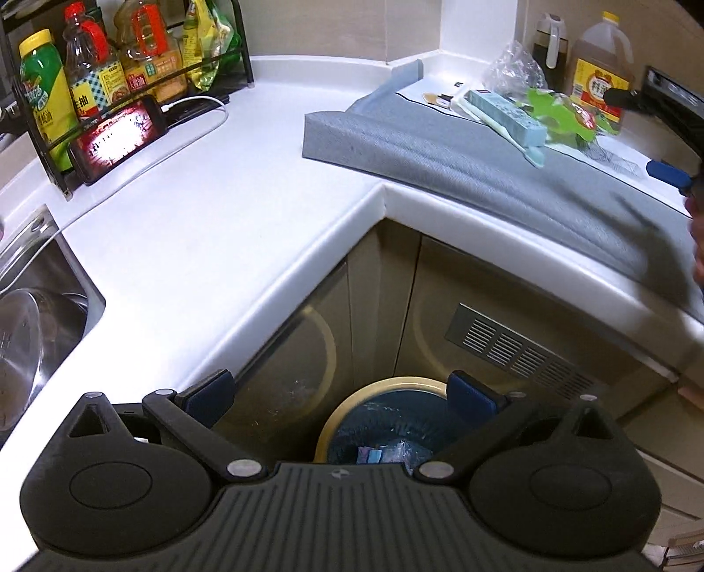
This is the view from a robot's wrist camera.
Q1. Camera distance of point column 199, row 132, in cm?
A1. 40.3 centimetres

Q2. Is point column 264, row 121 more distant from the camera than 80 centimetres?
A2. No

Q3. Estimate how far from the lens point column 101, row 281 is. (Unit: cm)
A3. 23.6 centimetres

Q4. Are the camera and point column 181, row 310 separated by more than 40 centimetres?
A4. No

